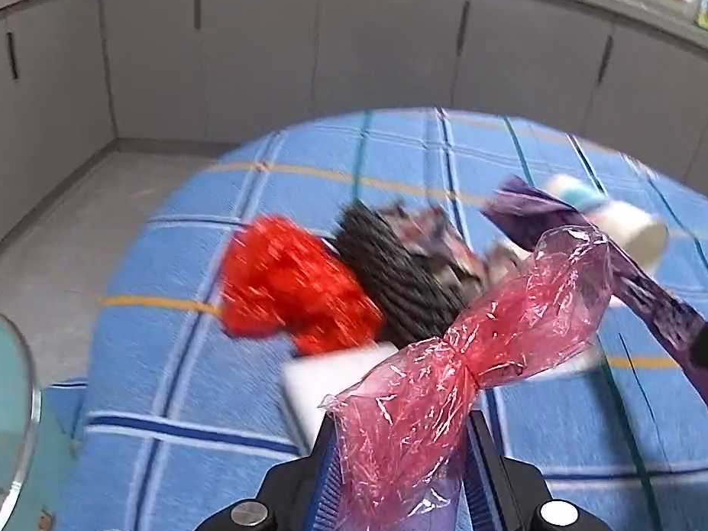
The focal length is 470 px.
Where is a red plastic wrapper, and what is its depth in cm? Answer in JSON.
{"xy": [283, 278], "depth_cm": 22.8}
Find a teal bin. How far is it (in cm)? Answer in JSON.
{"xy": [3, 426], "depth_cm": 18.8}
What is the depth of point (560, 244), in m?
0.139
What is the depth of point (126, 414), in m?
0.187
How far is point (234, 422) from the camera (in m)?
0.196
